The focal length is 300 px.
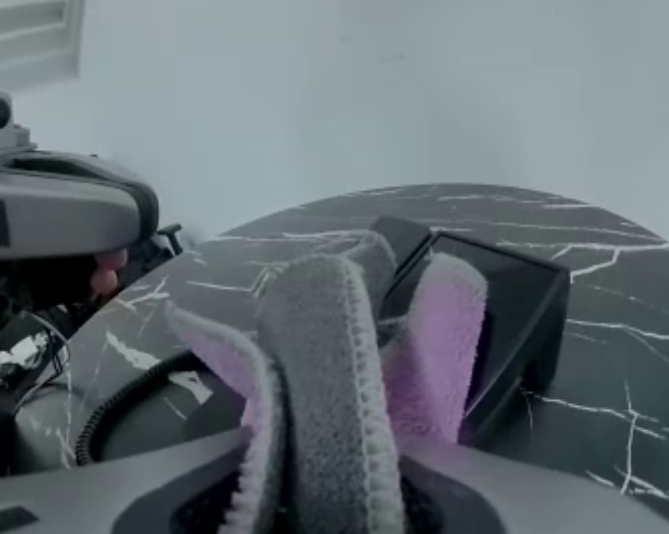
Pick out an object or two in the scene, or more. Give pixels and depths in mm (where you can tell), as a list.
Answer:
- phone [495,302]: 117 mm
- cloth [316,366]
- coiled cord [109,404]

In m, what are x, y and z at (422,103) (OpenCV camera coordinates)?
(0.214, -0.390, 0.669)

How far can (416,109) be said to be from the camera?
68.2 centimetres

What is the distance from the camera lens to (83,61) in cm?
119.4

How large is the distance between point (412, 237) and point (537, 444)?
135 mm

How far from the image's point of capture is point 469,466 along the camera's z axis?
0.227 feet

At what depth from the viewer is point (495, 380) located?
101 millimetres

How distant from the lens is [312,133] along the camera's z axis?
839 mm

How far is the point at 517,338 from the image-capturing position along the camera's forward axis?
10.6cm

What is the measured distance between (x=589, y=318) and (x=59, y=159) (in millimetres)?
363

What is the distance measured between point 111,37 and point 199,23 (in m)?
0.67

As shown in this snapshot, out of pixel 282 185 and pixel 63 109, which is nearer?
pixel 282 185

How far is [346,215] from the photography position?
55.6 centimetres

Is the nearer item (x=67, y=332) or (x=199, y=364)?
(x=199, y=364)

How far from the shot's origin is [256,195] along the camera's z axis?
1.04 metres

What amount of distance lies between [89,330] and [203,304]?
8.12 inches

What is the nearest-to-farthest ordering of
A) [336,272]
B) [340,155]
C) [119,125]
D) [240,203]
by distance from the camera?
[336,272] → [340,155] → [240,203] → [119,125]

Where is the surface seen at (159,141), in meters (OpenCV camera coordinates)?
(-0.761, -0.562, 1.163)
